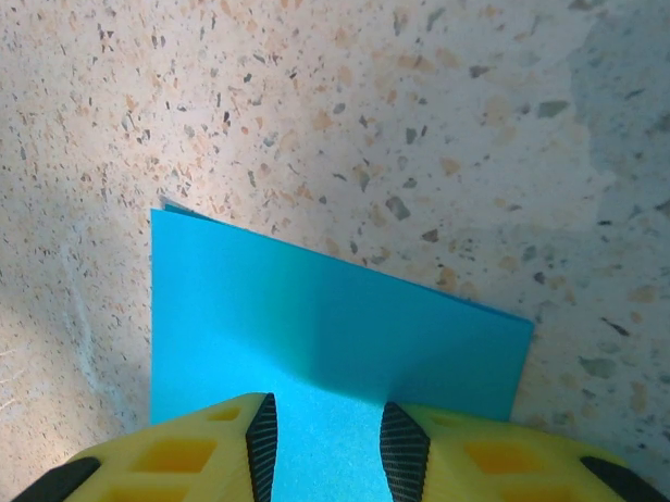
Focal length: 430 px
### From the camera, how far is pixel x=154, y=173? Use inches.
4.5 inches

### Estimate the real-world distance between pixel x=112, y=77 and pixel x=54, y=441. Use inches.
8.8 inches

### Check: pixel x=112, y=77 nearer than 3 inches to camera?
no

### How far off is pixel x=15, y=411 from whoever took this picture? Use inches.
10.5 inches

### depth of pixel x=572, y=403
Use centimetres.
6.8 centimetres

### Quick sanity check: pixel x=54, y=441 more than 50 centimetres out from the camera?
no

